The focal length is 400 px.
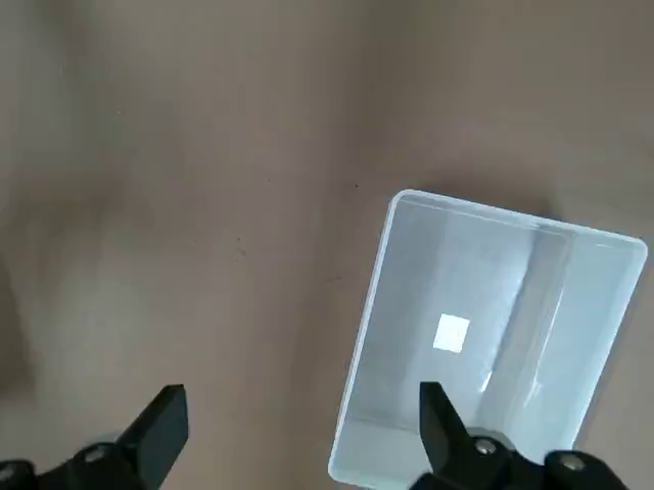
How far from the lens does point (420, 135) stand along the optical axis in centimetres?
44.6

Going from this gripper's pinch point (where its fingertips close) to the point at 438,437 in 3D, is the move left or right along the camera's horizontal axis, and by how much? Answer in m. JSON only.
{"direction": "right", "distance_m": 0.040}

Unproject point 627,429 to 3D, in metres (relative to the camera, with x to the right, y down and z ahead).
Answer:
(0.381, 0.233, 0.500)

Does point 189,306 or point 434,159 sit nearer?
point 434,159

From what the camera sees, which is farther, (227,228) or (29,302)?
(29,302)

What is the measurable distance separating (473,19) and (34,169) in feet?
1.767

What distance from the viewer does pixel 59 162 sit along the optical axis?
0.476 meters

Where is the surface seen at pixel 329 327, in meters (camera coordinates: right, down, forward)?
(0.002, 0.101, 0.497)

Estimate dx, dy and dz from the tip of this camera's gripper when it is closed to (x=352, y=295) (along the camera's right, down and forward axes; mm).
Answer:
(38, 5, 331)

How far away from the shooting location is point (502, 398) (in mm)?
502

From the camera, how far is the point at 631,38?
414 mm

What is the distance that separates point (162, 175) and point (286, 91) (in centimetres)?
17.7

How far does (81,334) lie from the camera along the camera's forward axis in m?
0.519

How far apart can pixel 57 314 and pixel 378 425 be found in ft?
1.462

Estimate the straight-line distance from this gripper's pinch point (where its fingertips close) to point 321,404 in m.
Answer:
0.394

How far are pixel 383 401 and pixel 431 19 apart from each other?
456 mm

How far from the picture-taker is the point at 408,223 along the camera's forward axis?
18.32 inches

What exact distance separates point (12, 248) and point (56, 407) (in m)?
0.226

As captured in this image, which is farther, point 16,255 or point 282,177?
point 16,255

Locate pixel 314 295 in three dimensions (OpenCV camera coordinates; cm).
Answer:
(-1.7, 6.0, 49.0)

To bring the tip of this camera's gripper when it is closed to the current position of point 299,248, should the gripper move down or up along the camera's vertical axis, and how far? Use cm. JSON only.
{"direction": "up", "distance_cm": 5.2}

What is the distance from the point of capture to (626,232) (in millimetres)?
453

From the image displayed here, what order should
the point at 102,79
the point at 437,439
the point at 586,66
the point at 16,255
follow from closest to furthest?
the point at 437,439 → the point at 586,66 → the point at 102,79 → the point at 16,255

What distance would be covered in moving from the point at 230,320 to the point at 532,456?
39.5 cm

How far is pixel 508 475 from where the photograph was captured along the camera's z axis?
88 mm

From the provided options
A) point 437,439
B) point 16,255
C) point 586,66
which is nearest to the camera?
point 437,439

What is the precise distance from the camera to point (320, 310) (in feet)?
1.619
